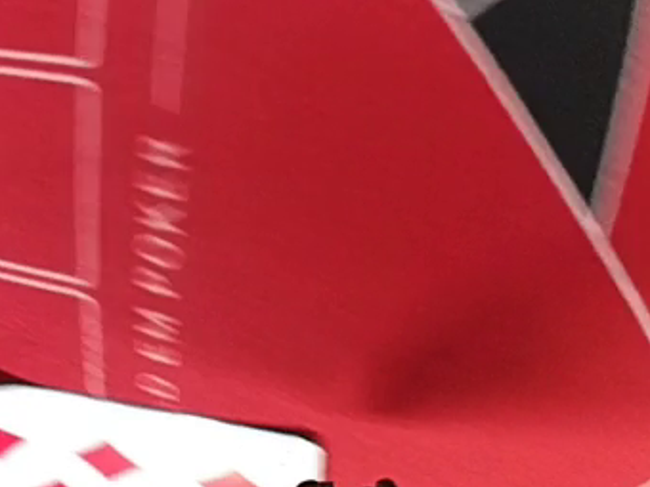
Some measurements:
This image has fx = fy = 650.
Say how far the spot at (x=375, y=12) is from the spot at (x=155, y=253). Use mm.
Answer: Around 51 mm.
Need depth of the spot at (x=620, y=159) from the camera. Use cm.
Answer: I'd say 8.9 cm.
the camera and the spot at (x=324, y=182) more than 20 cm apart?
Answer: no
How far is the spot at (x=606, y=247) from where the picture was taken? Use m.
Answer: Its depth is about 0.095 m.
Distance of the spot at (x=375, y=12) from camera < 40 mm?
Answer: no
